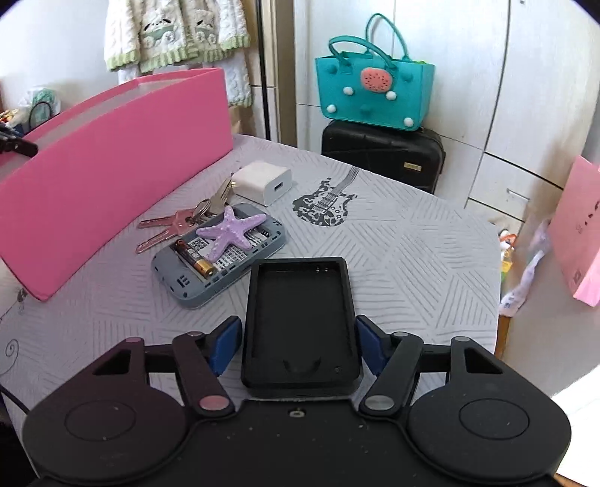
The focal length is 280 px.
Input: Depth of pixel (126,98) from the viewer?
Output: 32.9 cm
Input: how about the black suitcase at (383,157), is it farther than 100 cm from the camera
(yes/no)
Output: No
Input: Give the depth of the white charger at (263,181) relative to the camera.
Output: 24.1 cm
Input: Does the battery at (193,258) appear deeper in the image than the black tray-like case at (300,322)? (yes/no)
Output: Yes
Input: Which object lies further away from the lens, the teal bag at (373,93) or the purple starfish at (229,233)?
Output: The teal bag
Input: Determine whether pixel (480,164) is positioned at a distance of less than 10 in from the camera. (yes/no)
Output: No
